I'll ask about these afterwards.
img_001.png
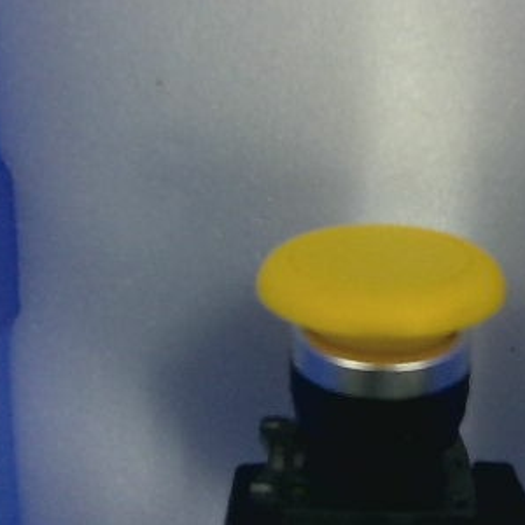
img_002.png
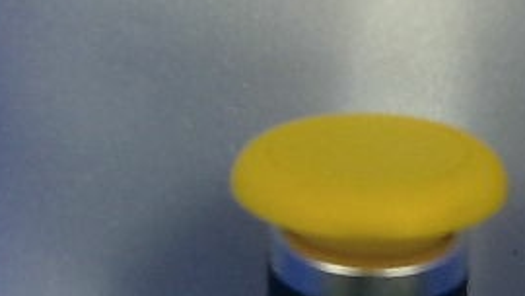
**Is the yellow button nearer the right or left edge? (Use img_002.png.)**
right

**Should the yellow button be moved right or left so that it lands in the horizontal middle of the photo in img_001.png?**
left

